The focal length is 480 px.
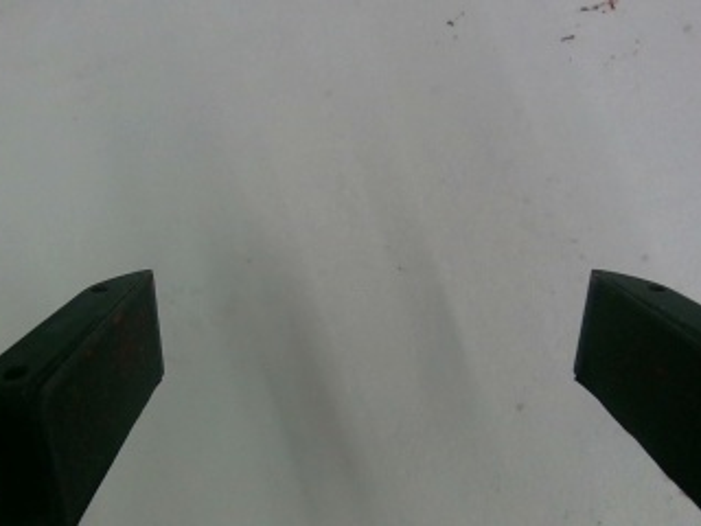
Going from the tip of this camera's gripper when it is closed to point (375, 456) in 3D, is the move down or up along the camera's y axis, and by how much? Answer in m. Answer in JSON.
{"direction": "down", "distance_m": 0.055}

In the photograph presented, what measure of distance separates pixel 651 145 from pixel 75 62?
0.20m

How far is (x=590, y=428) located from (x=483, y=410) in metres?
0.03

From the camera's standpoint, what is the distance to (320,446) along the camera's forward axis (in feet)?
0.50

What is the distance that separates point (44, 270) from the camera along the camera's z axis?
156 mm

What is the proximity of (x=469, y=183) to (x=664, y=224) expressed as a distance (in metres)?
0.07

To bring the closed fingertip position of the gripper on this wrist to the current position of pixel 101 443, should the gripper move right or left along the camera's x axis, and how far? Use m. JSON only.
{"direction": "left", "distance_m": 0.042}

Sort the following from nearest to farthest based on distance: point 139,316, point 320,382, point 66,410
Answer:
point 66,410 < point 139,316 < point 320,382

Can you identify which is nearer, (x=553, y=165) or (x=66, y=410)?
(x=66, y=410)

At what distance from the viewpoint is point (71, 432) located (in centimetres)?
6.3

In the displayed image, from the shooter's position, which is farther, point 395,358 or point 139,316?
point 395,358

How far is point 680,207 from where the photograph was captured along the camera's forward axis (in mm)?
165

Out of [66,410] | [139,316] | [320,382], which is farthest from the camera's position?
[320,382]

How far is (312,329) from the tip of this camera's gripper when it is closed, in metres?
0.05

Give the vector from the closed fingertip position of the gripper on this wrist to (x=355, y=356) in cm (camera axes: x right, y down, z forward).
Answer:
(-0.1, 2.4, 4.3)

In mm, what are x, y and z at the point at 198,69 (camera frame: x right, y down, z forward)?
(-54, -68, 165)

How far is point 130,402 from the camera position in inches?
3.28

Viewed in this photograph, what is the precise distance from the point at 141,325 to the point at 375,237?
89 mm

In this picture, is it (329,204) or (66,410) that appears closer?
(66,410)

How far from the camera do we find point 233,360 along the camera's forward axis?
0.507 feet

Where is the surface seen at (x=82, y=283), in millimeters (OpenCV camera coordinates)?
(-91, 7, 156)

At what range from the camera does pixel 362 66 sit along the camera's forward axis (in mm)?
167

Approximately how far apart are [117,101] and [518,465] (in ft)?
0.59

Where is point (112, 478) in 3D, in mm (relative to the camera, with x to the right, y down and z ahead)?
(-77, 70, 149)

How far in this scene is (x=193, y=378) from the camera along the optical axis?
0.504ft

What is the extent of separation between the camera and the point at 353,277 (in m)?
0.16
